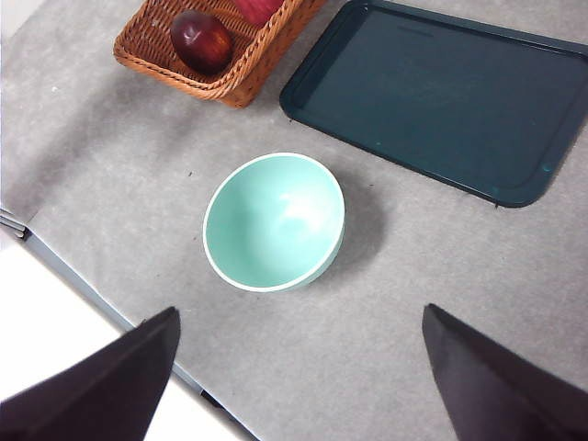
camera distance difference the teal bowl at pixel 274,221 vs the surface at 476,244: 60 millimeters
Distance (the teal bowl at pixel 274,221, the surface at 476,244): 175 millimeters
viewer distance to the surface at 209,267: 396 millimeters
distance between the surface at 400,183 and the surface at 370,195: 28 millimeters
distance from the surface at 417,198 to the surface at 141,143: 325 millimeters
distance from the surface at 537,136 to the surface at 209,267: 309 millimeters
